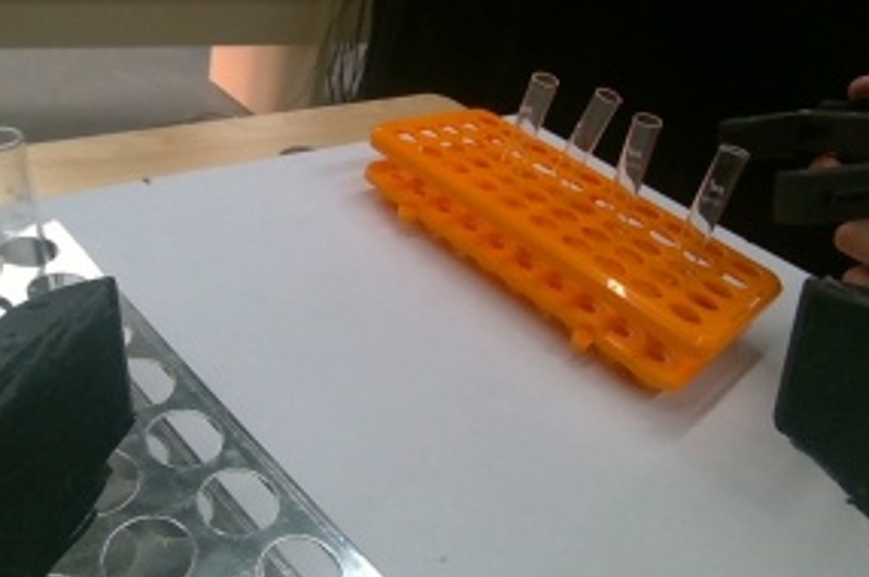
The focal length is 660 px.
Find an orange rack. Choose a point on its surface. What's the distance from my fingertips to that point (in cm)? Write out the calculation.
Where the fingertips would meet: at (441, 300), depth ≈ 11.2 cm
Orange rack: at (654, 302), depth ≈ 33.0 cm
Forward = object depth − fingertip depth = 33.0 − 11.2 = 21.8 cm
Right of the fingertips ≈ 12.6 cm
Down from the fingertips ≈ 0.5 cm
Straight-line distance = √(forward² + right² + down²) = √(21.8² + 12.6² + 0.5²) = 25.2 cm
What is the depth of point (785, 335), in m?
0.429
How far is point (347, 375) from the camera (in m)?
0.309
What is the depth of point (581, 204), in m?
0.404
